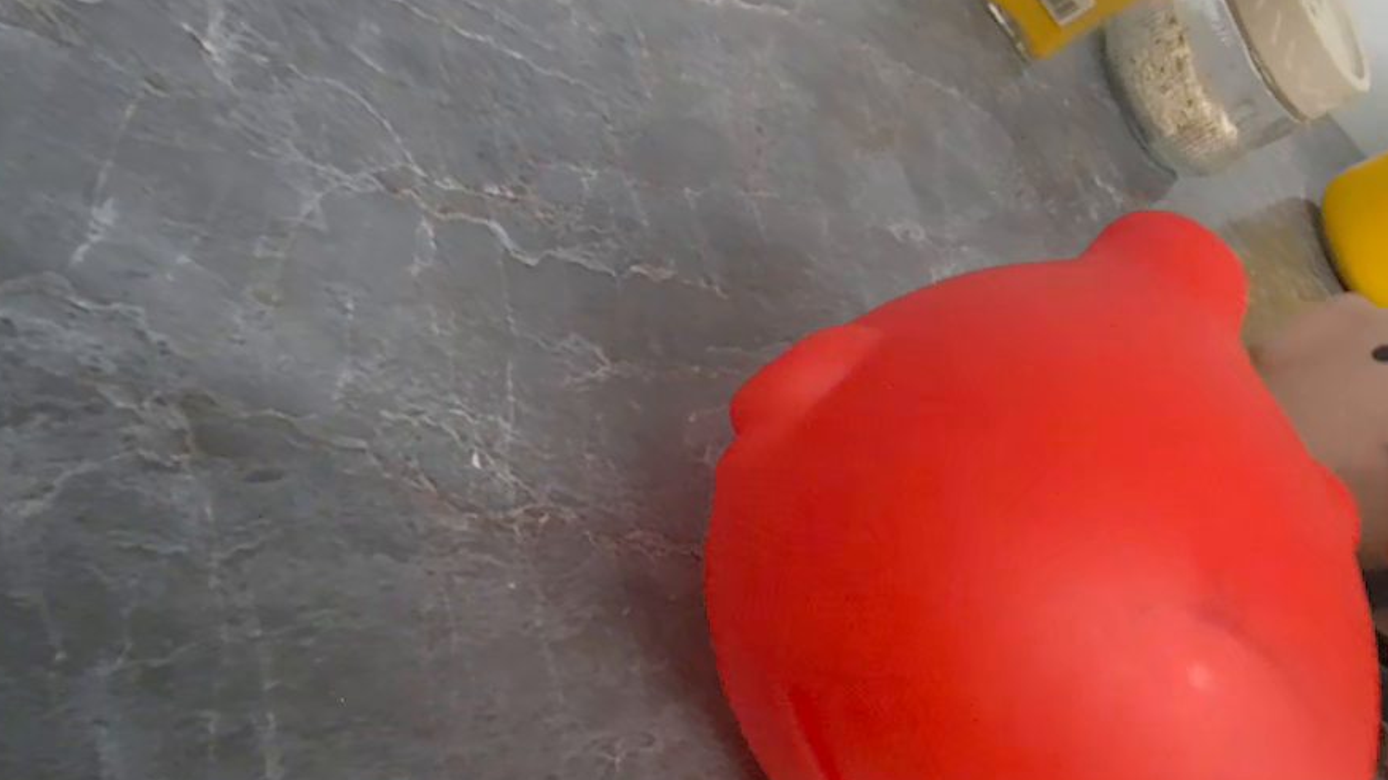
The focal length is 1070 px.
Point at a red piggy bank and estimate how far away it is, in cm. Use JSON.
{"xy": [1034, 598], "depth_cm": 14.4}
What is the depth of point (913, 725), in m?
0.15
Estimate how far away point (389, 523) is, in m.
0.18
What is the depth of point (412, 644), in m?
0.17
